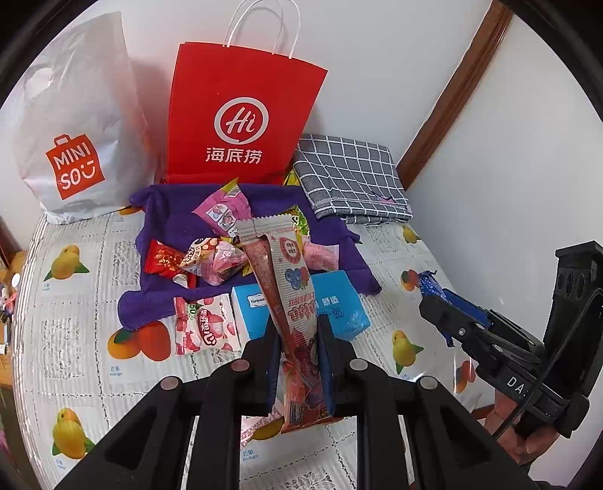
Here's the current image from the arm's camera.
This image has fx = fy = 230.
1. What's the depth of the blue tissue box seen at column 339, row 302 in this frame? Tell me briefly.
Around 10.8 inches.
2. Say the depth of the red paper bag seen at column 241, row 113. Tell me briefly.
Around 11.4 inches.
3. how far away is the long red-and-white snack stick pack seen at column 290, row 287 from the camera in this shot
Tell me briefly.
Roughly 3.9 inches.
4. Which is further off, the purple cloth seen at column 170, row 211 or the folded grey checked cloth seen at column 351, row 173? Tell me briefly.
The folded grey checked cloth is farther.
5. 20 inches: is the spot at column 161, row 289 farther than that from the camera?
no
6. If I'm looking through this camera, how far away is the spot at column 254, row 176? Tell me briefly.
The camera is 15.8 inches from the spot at column 254, row 176.
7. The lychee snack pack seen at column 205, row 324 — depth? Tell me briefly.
Somewhere near 9.6 inches.
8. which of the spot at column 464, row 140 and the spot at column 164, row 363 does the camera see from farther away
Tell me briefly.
I think the spot at column 464, row 140.
